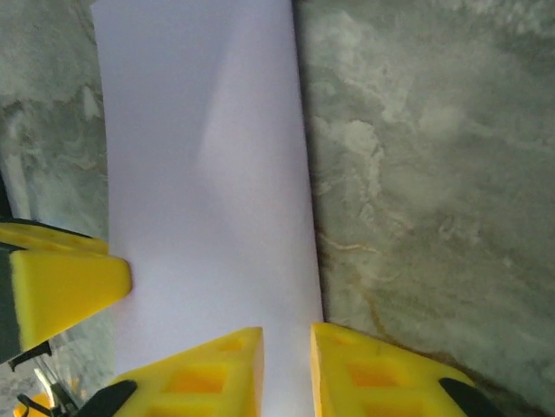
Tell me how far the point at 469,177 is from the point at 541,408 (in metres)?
0.044

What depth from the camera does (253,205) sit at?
0.098m

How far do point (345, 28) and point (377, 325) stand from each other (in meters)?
0.068

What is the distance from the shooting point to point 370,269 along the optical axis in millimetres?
83

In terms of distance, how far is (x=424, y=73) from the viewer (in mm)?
65

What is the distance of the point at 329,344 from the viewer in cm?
7.8

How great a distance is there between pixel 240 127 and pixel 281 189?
21 millimetres

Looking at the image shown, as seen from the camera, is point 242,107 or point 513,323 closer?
point 513,323

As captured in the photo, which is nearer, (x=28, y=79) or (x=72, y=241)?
(x=72, y=241)

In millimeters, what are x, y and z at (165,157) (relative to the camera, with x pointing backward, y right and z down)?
(-123, -39, -18)

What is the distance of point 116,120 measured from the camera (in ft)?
0.476

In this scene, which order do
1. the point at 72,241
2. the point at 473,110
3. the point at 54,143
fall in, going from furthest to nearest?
the point at 54,143, the point at 72,241, the point at 473,110

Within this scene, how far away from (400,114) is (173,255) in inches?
3.59

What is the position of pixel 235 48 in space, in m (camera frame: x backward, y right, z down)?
(-0.094, -0.011, -0.042)

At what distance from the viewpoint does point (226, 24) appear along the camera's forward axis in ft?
0.310

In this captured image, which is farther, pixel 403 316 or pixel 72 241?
pixel 72 241

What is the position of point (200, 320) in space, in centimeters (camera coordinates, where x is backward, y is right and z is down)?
(-12.2, -2.6, 3.8)

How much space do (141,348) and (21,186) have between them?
323mm

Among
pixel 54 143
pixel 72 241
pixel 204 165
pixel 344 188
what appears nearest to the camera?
pixel 344 188

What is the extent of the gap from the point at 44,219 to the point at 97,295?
0.797ft

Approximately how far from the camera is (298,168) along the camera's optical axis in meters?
0.089

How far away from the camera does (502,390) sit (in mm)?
67

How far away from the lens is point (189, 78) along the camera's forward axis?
109mm
